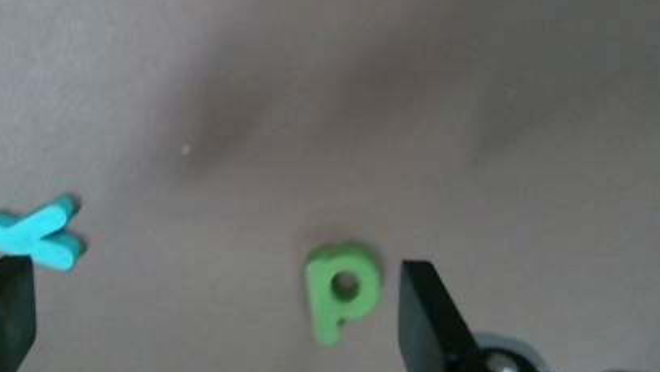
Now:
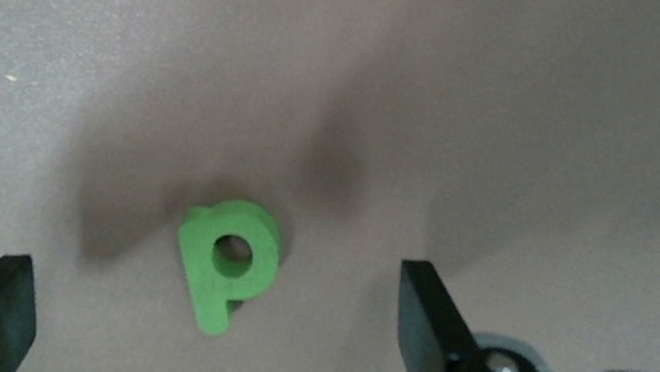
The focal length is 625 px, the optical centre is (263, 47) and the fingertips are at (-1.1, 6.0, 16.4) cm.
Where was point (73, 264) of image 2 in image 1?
[221, 289]
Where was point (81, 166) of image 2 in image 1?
[232, 215]
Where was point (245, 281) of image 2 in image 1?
[353, 306]
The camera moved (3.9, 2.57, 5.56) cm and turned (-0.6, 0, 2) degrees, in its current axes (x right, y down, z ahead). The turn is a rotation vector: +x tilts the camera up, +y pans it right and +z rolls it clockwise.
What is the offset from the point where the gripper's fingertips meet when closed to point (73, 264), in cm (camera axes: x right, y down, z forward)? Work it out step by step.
Same point in image 1: (221, 289)
Lens distortion: small
Without the rotation = (221, 289) rotated by (0.6, 0, -2) degrees = (229, 283)
Shift in x = 229 - 73 = 156 px
Pixels from centre = 229 - 263 = -34 px
Depth = (focal length · move right - pixels from centre · move ahead) / shift = (625 · 3.9 - (-34) · 5.56) / 156 = (2437.5 - (-189.04)) / 156 = 2626.54 / 156 = 16.8 cm
Right of the camera = (x - centre x) · depth / focal length = (73 - 263) · 16.8 / 625 = -5.1 cm
Down from the camera = (y - centre y) · depth / focal length = (264 - 47) · 16.8 / 625 = 5.8 cm
Offset = (right, down, depth) - fingertips = (-5.1, 5.8, 16.8) - (-1.1, 6.0, 16.4) = (-4.0, -0.2, 0.4) cm
Would closing now pinch that exact spot? maybe
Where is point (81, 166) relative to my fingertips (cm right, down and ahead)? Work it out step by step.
Same point in image 1: (232, 215)
Lens distortion: small
Without the rotation = (232, 215) rotated by (0.6, 0, -2) degrees = (238, 209)
Shift in x = 238 - 81 = 157 px
Pixels from centre = 238 - 263 = -25 px
Depth = (focal length · move right - pixels from centre · move ahead) / shift = (625 · 3.9 - (-25) · 5.56) / 157 = (2437.5 - (-139)) / 157 = 2576.5 / 157 = 16.4 cm
Right of the camera = (x - centre x) · depth / focal length = (81 - 263) · 16.4 / 625 = -4.8 cm
Down from the camera = (y - centre y) · depth / focal length = (166 - 47) · 16.4 / 625 = 3.1 cm
Offset = (right, down, depth) - fingertips = (-4.8, 3.1, 16.4) - (-1.1, 6.0, 16.4) = (-3.7, -2.9, 0.0) cm
Would closing now pinch that exact spot? no
